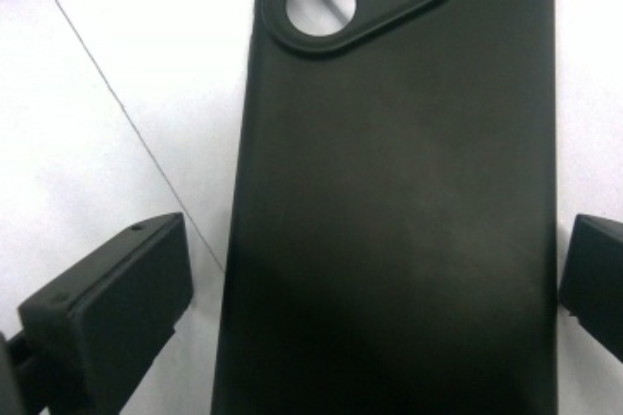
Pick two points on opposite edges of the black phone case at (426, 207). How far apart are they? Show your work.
Actual span ≈ 8.1 cm
Edge pixels: (234, 207), (554, 207)
Span in the image = 554 − 234 = 320 px
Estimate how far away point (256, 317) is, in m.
0.094
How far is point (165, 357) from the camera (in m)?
0.095
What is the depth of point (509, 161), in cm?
9.6
